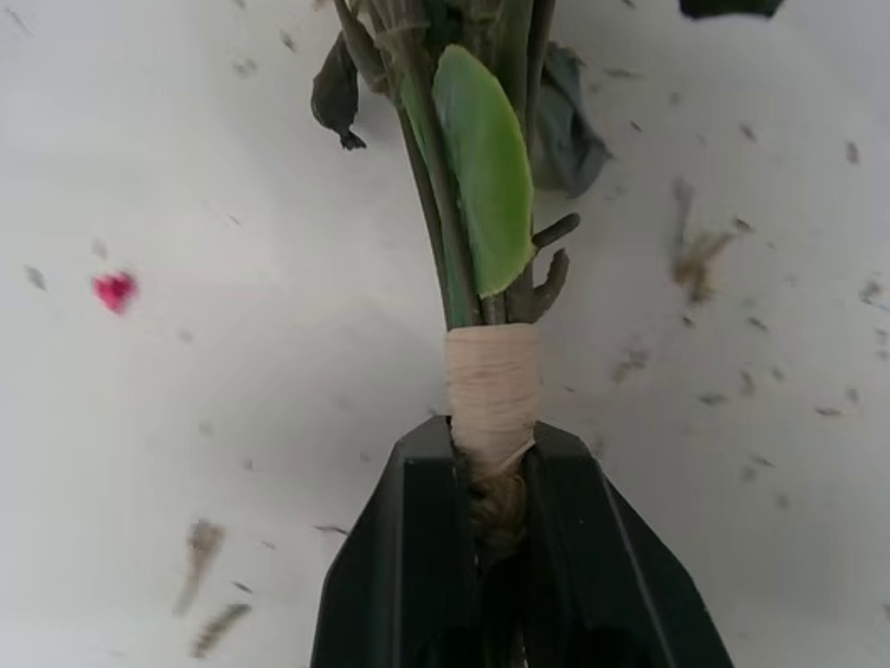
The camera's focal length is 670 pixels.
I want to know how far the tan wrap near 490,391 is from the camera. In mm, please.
83 mm
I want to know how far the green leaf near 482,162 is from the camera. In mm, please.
80 mm
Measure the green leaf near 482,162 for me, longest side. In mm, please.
29 mm
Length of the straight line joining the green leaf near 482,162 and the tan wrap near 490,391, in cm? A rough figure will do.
3 cm
